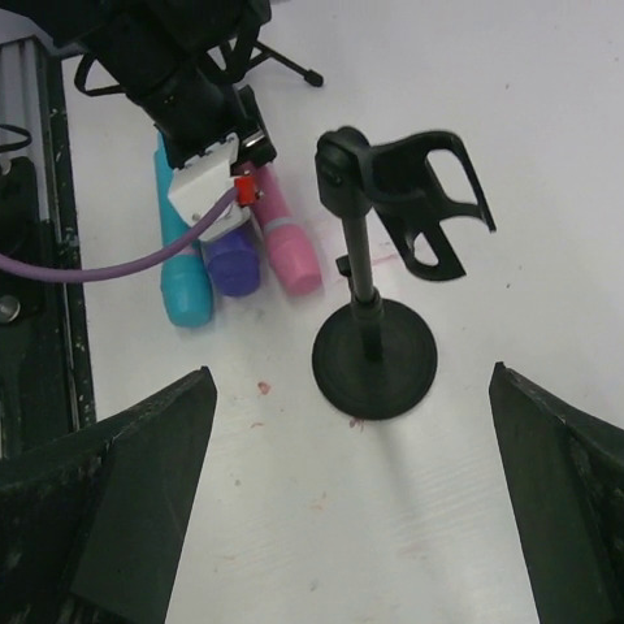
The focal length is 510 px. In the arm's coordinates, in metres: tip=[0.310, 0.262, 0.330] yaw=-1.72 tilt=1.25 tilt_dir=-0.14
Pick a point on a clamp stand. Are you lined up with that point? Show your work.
Clamp stand: pixel (376, 354)
Where the gripper would land if lowered straight down: (378, 472)
Offset right in the image: about 0.001 m
Offset up in the image: about 0.096 m
Image right, in the arm's axes = (cos(yaw), sin(yaw)) = (cos(-1.72), sin(-1.72)) = (-0.149, -0.989)
Image up, in the arm's axes = (-sin(yaw), cos(yaw)) = (0.989, -0.149)
Move = offset right * image right + offset up * image up = 0.001 * (-0.149, -0.989) + 0.096 * (0.989, -0.149) = (0.095, -0.015) m
Goal = tip + move = (0.310, 0.262) + (0.095, -0.015) = (0.405, 0.247) m
Distance to move = sqrt(0.095^2 + (-0.015)^2) = 0.096 m
Lined up (within 0.02 m)? 0.096 >= 0.02, so no
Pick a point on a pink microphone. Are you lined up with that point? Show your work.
Pink microphone: pixel (289, 250)
Where the gripper would land if lowered straight down: (378, 472)
Offset right in the image: about -0.079 m
Offset up in the image: about 0.197 m
Image right, in the arm's axes = (cos(yaw), sin(yaw)) = (cos(-1.72), sin(-1.72)) = (-0.149, -0.989)
Image up, in the arm's axes = (-sin(yaw), cos(yaw)) = (0.989, -0.149)
Move = offset right * image right + offset up * image up = -0.079 * (-0.149, -0.989) + 0.197 * (0.989, -0.149) = (0.207, 0.049) m
Goal = tip + move = (0.310, 0.262) + (0.207, 0.049) = (0.517, 0.311) m
Distance to move = sqrt(0.207^2 + 0.049^2) = 0.213 m
Lined up (within 0.02 m)? 0.213 >= 0.02, so no
